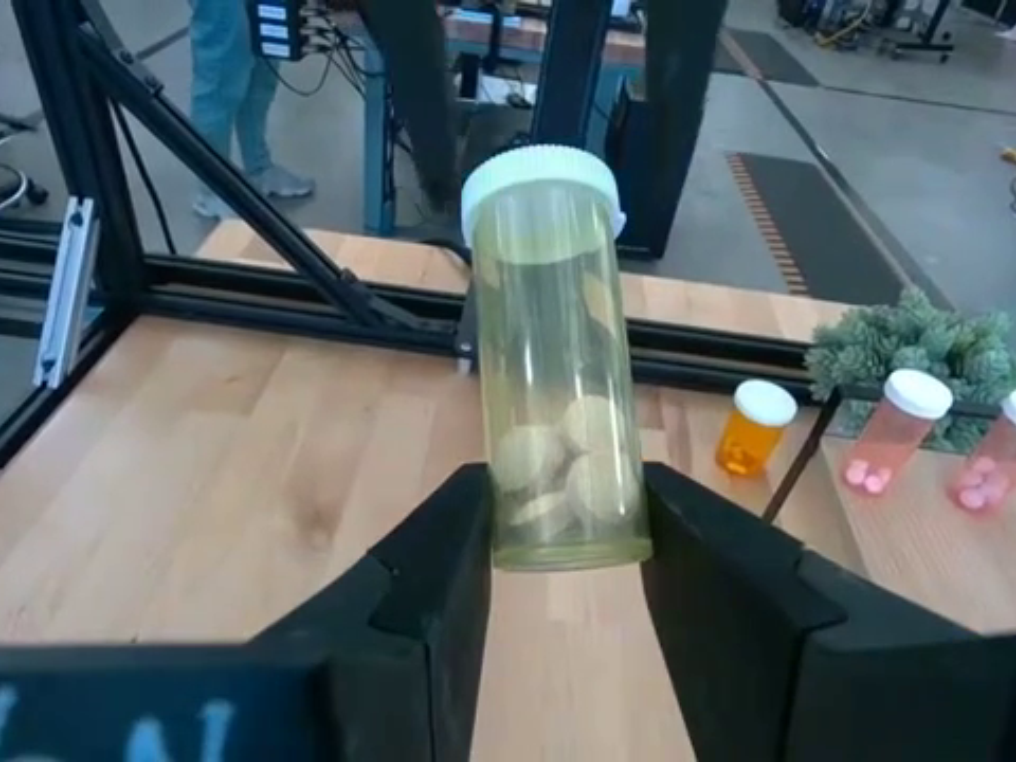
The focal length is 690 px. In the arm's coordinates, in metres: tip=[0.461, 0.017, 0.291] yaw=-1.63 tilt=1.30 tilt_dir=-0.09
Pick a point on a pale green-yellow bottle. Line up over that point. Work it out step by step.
Pale green-yellow bottle: pixel (559, 382)
Where the gripper would land: (578, 491)
Error right in the image ≈ -0.005 m
Error up in the image ≈ 0.003 m
Image right, in the arm's axes = (cos(yaw), sin(yaw)) = (cos(-1.63), sin(-1.63)) = (-0.059, -0.998)
Image up, in the arm's axes = (-sin(yaw), cos(yaw)) = (0.998, -0.059)
Move = error right * image right + error up * image up = -0.005 * (-0.059, -0.998) + 0.003 * (0.998, -0.059) = (0.003, 0.005) m
Goal = tip + move = (0.461, 0.017) + (0.003, 0.005) = (0.464, 0.022) m
Distance to move = sqrt(0.003^2 + 0.005^2) = 0.006 m
Lined up to begin with (within 0.02 m)? 0.006 < 0.02, so yes
